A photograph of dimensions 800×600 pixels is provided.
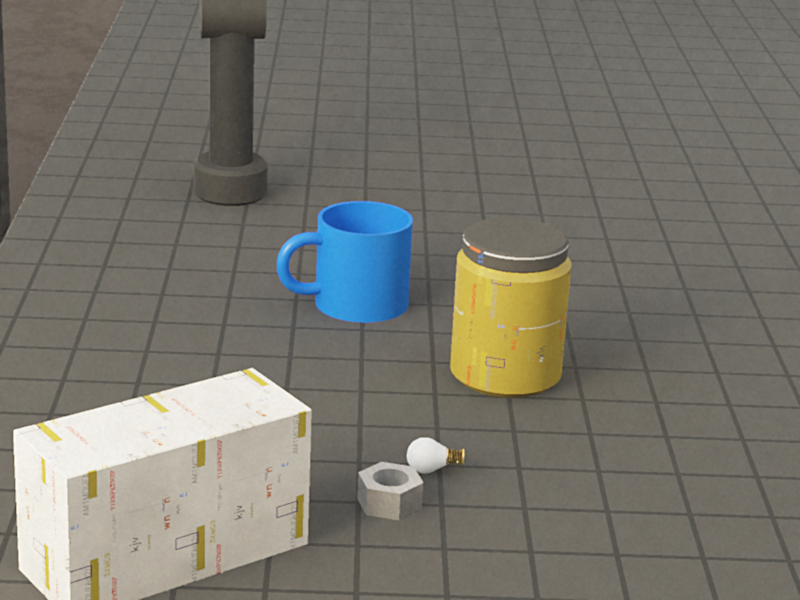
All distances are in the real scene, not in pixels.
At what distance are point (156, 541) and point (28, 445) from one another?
96mm

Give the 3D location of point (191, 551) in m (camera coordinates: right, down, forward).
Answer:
(-0.127, 0.154, 1.130)

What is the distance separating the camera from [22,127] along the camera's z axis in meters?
4.302

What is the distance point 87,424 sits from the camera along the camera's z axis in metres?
1.115

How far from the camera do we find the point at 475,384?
1393 millimetres

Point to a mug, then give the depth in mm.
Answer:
[356, 261], 1489 mm

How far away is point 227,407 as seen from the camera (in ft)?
3.754

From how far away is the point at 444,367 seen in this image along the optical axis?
1.439m

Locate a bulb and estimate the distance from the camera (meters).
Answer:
[431, 455], 1.268 meters

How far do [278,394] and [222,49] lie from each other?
608 mm

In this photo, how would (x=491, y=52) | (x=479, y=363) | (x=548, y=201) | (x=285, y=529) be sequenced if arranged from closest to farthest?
(x=285, y=529) < (x=479, y=363) < (x=548, y=201) < (x=491, y=52)

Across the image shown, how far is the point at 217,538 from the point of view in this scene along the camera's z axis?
3.737 feet

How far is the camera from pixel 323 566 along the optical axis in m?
1.164

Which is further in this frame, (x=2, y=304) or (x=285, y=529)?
(x=2, y=304)

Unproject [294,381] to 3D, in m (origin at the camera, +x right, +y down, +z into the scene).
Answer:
(-0.080, 0.062, 1.404)

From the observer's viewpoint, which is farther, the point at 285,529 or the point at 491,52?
the point at 491,52

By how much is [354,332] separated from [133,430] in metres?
0.403

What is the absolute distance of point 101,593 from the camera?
3.608ft

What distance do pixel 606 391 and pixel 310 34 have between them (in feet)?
3.325
